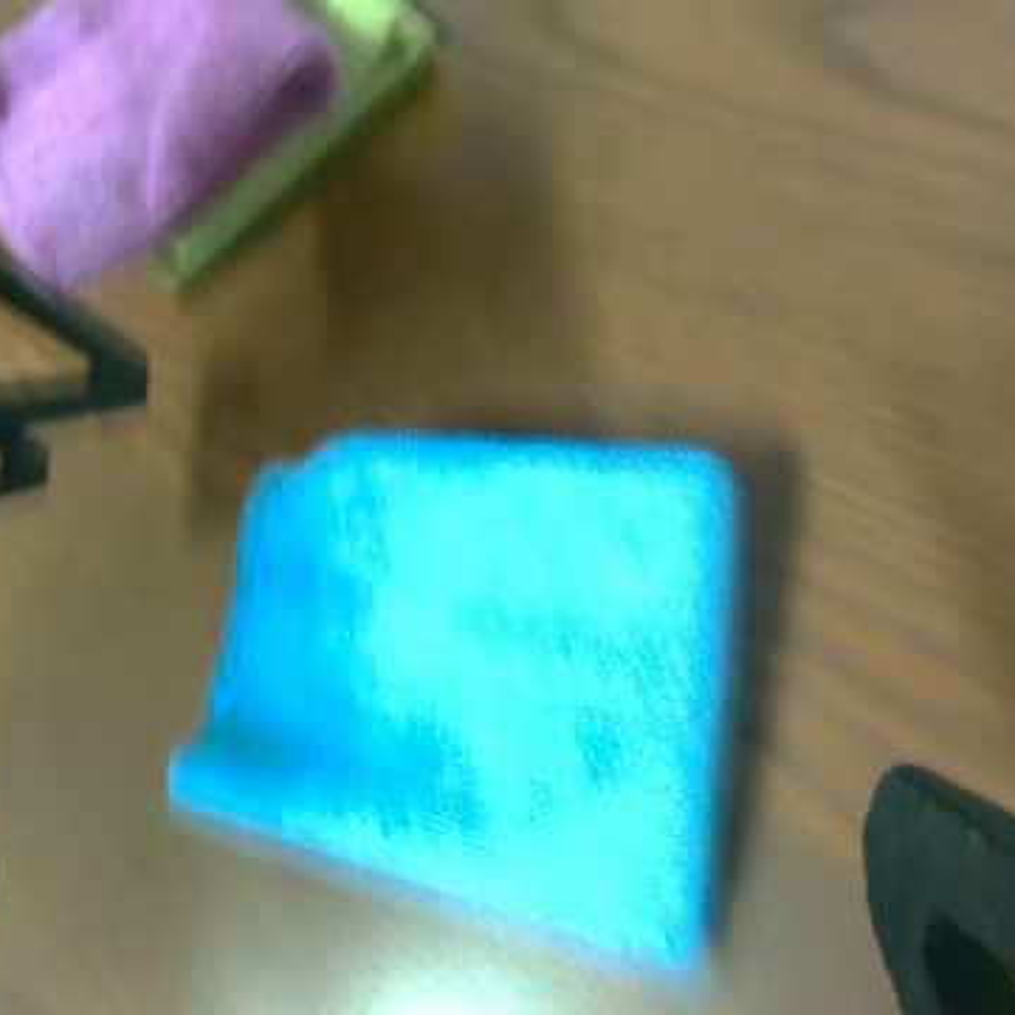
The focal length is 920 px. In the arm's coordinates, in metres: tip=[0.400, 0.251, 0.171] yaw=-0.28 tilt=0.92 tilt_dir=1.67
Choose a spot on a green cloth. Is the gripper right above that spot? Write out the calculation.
Green cloth: pixel (195, 252)
Spot straight below the gripper: (673, 870)
Error right in the image ≈ -0.177 m
Error up in the image ≈ 0.244 m
Image right, in the arm's axes = (cos(yaw), sin(yaw)) = (cos(-0.28), sin(-0.28)) = (0.961, -0.276)
Image up, in the arm's axes = (-sin(yaw), cos(yaw)) = (0.276, 0.961)
Move = error right × image right + error up × image up = -0.177 × (0.961, -0.276) + 0.244 × (0.276, 0.961) = (-0.103, 0.283) m
Goal = tip + move = (0.400, 0.251) + (-0.103, 0.283) = (0.297, 0.534) m
Distance to move = √((-0.103)² + 0.283²) = 0.301 m
Lined up (within 0.02 m)? 0.301 ≥ 0.02, so no
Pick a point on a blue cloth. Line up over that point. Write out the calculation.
Blue cloth: pixel (463, 731)
Spot straight below the gripper: (673, 870)
Error right in the image ≈ -0.052 m
Error up in the image ≈ 0.035 m
Image right, in the arm's axes = (cos(yaw), sin(yaw)) = (cos(-0.28), sin(-0.28)) = (0.961, -0.276)
Image up, in the arm's axes = (-sin(yaw), cos(yaw)) = (0.276, 0.961)
Move = error right × image right + error up × image up = -0.052 × (0.961, -0.276) + 0.035 × (0.276, 0.961) = (-0.040, 0.048) m
Goal = tip + move = (0.400, 0.251) + (-0.040, 0.048) = (0.360, 0.299) m
Distance to move = √((-0.040)² + 0.048²) = 0.062 m
Lined up to begin with (within 0.02 m)? 0.062 ≥ 0.02, so no
